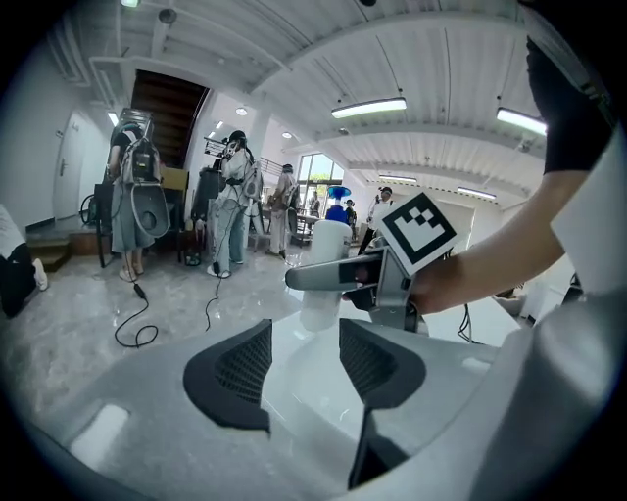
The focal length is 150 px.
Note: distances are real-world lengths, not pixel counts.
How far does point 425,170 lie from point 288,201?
4.051 metres

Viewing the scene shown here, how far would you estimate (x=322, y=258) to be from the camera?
0.548ft

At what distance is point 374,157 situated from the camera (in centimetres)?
383.0

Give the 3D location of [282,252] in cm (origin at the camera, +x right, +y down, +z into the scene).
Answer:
(-51.9, 7.1, 262.0)

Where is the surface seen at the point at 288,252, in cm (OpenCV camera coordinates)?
(-46.3, 8.0, 294.2)

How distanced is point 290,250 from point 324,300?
2.993 metres

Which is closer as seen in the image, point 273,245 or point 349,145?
point 273,245

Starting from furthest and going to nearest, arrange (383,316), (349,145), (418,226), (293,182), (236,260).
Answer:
(349,145) → (293,182) → (236,260) → (383,316) → (418,226)

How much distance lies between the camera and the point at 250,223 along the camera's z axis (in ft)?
8.972

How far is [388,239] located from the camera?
12.3cm

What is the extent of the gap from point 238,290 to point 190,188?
1.942 metres

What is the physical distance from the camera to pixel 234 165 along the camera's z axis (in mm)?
1317

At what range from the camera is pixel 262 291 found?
1397 millimetres

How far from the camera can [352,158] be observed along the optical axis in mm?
4285

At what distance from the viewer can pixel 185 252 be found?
146.7 centimetres

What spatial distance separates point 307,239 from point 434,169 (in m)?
4.154

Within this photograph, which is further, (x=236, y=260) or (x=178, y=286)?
(x=236, y=260)

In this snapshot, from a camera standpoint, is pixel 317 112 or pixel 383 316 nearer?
pixel 383 316

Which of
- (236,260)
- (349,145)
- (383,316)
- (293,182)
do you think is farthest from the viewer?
(349,145)

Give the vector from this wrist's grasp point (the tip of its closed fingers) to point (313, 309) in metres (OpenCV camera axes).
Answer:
(-0.005, 0.018, 0.057)

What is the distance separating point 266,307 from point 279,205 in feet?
5.709

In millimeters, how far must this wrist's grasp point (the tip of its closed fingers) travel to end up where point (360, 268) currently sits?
58

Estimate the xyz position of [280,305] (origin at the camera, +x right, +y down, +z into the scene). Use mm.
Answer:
(-273, 503, 1244)

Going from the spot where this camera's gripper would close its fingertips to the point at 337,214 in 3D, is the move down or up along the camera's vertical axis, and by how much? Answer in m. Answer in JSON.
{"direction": "up", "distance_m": 0.100}

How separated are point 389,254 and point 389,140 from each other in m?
4.096

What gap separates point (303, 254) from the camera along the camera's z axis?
9.921ft

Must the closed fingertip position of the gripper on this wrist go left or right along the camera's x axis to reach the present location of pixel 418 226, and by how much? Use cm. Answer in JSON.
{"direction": "right", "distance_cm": 8.6}
